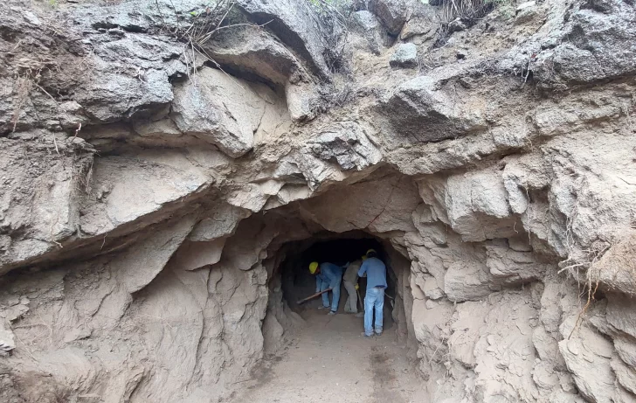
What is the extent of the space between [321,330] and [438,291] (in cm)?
283

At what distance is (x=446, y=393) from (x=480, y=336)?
68 cm

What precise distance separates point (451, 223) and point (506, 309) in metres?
0.91

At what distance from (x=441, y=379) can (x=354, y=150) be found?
251 cm

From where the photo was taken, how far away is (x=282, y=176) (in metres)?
3.52

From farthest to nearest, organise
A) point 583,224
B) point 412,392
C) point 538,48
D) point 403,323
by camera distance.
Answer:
point 403,323 > point 412,392 > point 538,48 > point 583,224

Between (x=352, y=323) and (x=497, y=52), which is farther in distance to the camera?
(x=352, y=323)

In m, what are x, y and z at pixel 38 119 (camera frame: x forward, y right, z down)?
(2.40, -2.03, -0.60)

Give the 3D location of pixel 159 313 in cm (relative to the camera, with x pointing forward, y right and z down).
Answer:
(361, -174, 123)

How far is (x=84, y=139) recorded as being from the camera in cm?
268

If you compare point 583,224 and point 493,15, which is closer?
point 583,224

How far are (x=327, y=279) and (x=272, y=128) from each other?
16.0 ft

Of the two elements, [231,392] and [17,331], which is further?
[231,392]

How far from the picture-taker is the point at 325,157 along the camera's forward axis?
10.9 ft

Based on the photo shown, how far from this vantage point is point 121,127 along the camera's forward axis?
281cm

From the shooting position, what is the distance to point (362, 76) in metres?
3.56

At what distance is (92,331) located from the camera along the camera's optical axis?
3.02 metres

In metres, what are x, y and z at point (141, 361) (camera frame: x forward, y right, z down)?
(3.29, -1.77, 1.60)

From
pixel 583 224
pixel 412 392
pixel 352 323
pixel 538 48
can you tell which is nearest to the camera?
pixel 583 224

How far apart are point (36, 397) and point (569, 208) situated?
3956 mm

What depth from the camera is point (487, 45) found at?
2.99 m

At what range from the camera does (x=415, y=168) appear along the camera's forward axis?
3.27 m

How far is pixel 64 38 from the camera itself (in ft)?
8.22
